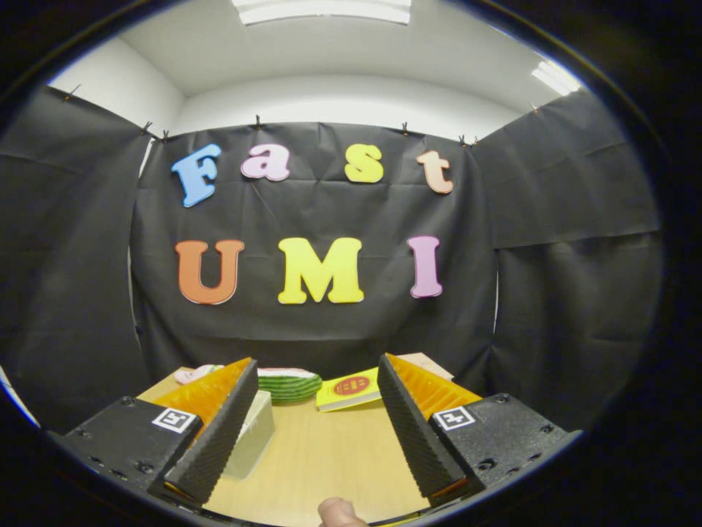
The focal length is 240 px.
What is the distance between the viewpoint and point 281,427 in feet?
1.680

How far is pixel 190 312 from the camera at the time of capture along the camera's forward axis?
82.5cm

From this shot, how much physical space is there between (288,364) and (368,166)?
1.064m

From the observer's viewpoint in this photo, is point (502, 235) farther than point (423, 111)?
No

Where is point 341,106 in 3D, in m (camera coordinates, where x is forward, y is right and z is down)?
(1.070, -0.008, -1.043)

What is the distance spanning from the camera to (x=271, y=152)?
95.2 cm

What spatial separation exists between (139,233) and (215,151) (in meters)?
0.611

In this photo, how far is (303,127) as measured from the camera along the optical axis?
98.6cm

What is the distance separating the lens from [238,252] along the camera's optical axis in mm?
892

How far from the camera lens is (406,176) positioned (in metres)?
1.029

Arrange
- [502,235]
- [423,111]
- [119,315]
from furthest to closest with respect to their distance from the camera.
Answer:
[423,111] > [502,235] > [119,315]

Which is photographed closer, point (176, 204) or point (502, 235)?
point (176, 204)

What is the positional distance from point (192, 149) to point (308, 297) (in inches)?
42.14

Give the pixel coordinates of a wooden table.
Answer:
(325, 461)

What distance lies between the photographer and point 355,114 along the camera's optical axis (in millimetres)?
1068

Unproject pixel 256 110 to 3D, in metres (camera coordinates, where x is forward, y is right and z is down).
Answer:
(1.002, -0.503, -1.031)

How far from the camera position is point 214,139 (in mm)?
911

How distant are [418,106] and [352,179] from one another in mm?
890
